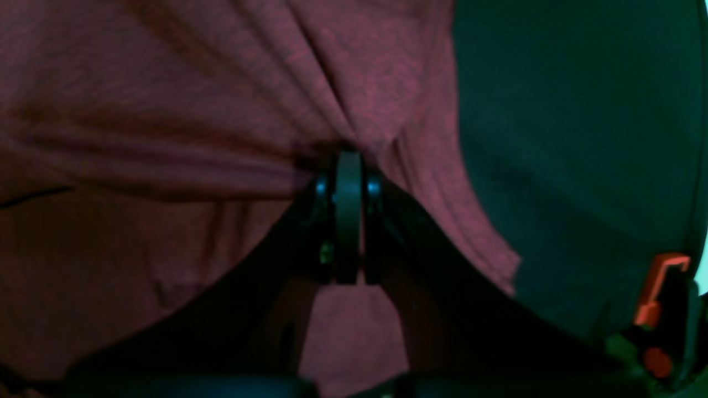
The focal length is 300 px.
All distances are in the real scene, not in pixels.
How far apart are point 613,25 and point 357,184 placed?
6.40 inches

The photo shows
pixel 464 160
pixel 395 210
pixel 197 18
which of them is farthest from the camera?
pixel 464 160

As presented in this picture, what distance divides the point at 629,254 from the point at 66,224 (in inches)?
12.38

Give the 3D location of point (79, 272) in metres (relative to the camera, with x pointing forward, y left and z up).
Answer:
(0.136, 0.125, -0.033)

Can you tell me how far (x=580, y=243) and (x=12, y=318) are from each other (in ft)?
0.995

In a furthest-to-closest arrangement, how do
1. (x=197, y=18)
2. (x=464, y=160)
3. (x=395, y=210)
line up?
(x=464, y=160), (x=197, y=18), (x=395, y=210)

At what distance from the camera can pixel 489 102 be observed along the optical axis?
0.149 meters

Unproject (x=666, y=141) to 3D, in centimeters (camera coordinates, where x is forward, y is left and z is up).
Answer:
(17.6, -18.4, 3.4)

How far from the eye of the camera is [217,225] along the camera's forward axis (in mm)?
141

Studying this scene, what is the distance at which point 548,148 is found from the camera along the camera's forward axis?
0.163 metres

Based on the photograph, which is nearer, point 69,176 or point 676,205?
point 69,176

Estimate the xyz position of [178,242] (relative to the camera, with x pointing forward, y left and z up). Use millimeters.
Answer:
(140, 82, -20)

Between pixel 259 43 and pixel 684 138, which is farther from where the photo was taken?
pixel 684 138

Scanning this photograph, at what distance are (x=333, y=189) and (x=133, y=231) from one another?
0.103 meters

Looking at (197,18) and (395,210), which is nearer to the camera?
(395,210)

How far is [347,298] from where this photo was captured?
0.166 m

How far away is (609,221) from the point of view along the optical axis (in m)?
0.186

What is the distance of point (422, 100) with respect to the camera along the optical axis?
0.137m

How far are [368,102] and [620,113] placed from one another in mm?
146

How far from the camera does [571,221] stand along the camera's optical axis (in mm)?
181

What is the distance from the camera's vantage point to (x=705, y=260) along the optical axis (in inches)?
8.52

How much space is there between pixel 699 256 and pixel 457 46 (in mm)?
242

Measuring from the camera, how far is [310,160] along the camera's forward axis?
0.137 meters
